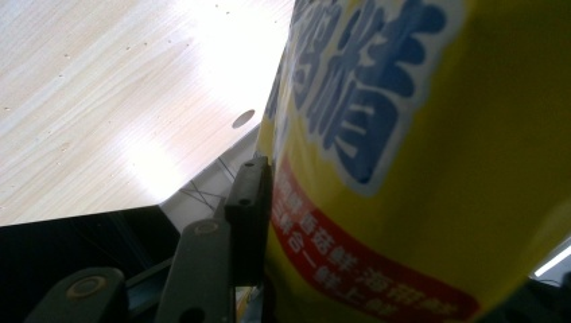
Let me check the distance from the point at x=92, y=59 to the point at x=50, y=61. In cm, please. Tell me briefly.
Around 2.5 centimetres, point to point.
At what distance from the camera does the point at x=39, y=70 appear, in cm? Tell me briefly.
Depth: 18.9 centimetres.
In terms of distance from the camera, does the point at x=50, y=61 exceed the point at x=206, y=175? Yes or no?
no
